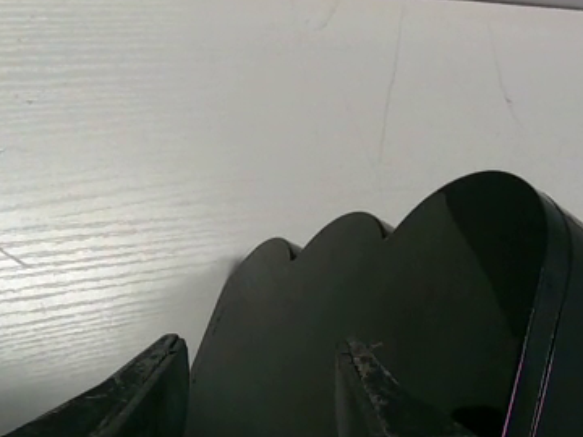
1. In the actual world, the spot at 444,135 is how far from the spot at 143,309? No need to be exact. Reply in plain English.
About 21 cm apart.
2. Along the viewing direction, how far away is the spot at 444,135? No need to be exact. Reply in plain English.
Depth: 39 cm.
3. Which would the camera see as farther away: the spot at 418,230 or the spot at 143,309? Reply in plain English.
The more distant is the spot at 143,309.
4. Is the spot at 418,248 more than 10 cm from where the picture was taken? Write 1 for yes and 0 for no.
1
